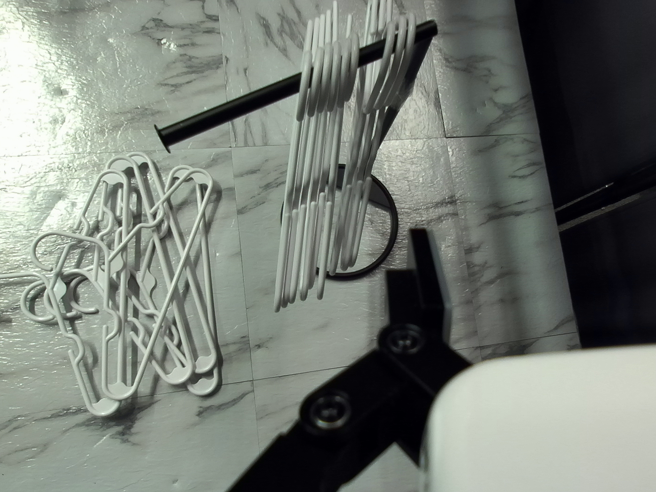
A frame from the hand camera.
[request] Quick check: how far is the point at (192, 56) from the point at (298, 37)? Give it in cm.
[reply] 15.3 centimeters
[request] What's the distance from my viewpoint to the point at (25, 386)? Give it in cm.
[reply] 57.2 centimeters
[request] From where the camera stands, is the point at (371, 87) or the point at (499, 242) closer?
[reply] the point at (371, 87)
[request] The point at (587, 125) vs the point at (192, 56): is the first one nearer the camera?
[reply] no
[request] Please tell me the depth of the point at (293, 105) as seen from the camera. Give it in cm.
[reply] 68.7 centimeters
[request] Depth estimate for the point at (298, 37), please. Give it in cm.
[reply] 71.1 centimeters
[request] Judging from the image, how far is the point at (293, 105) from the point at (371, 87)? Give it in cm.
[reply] 34.5 centimeters
